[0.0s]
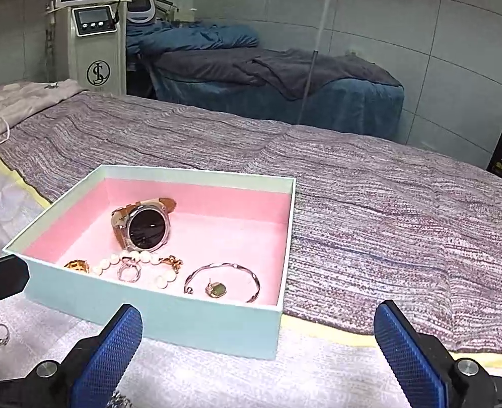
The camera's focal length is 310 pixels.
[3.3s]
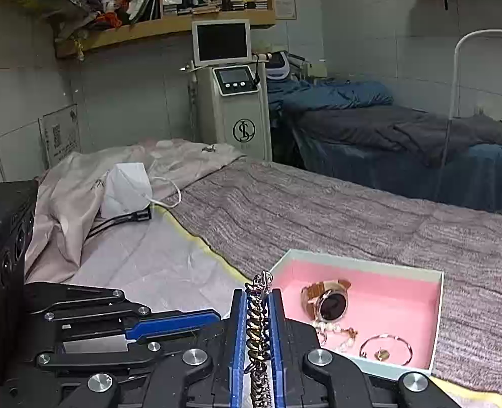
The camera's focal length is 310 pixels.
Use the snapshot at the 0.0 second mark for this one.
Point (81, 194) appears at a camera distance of 26.0 cm.
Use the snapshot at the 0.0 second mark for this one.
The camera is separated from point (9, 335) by 15.6 cm.
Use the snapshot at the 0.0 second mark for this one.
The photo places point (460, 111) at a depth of 106.9 cm.
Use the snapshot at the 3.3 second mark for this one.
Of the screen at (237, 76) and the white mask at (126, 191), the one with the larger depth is the screen.
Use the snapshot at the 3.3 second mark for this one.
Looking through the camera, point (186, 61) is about 193.6 cm away.
